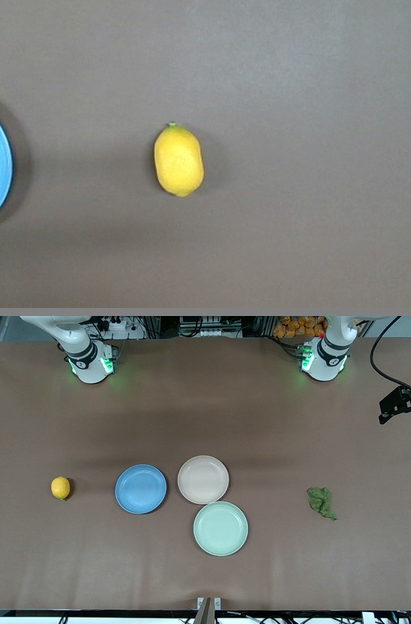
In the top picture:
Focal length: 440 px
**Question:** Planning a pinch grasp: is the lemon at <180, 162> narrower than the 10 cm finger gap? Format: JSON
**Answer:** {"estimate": true}

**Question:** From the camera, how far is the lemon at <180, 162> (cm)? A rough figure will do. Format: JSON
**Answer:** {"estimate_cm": 53}

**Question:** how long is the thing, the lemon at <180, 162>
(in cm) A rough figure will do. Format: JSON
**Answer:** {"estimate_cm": 9}

